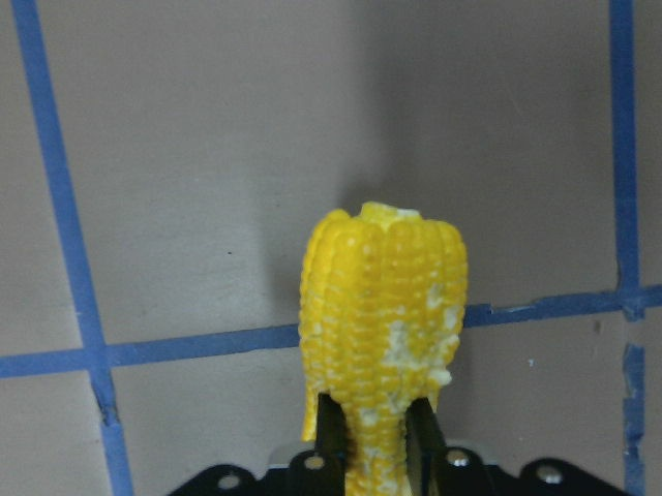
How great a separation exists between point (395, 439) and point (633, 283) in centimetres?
14.3

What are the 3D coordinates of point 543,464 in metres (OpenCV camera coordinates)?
(0.049, 0.050, 0.112)

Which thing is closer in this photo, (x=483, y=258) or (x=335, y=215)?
(x=335, y=215)

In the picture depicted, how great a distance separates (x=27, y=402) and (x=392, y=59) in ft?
0.719

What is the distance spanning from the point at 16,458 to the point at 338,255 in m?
0.194

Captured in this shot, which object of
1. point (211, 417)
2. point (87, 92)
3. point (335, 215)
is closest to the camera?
point (335, 215)

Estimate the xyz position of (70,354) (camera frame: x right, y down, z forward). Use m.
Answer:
(-0.116, 0.047, 0.212)

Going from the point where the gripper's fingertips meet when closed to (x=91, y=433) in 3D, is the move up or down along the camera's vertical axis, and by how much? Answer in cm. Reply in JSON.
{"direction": "down", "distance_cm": 2.6}

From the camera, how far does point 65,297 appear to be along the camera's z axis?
0.208 meters

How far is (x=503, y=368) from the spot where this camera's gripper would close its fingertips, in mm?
85

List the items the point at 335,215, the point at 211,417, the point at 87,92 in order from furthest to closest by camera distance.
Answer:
1. the point at 211,417
2. the point at 87,92
3. the point at 335,215

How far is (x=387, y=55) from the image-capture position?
0.644ft

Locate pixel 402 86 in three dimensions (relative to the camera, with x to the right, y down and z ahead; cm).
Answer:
(2.9, -6.8, 19.8)

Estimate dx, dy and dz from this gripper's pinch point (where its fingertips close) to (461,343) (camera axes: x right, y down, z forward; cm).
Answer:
(4.5, -1.6, 5.4)

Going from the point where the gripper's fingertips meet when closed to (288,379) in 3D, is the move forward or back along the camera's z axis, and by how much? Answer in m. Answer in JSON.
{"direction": "forward", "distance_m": 0.055}

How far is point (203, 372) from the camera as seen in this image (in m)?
0.214

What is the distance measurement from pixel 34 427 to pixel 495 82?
25.3cm

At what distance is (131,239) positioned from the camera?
205 mm

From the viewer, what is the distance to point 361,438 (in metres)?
0.135

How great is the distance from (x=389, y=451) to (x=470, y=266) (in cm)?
9.9

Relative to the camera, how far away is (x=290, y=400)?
21.7 cm

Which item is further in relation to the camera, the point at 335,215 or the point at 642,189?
the point at 642,189

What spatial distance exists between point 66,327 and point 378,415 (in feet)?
0.495

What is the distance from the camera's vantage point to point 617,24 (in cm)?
19.6

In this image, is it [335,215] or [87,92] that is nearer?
[335,215]

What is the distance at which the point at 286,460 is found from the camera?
0.400 ft

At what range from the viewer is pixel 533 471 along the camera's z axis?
11.1 centimetres
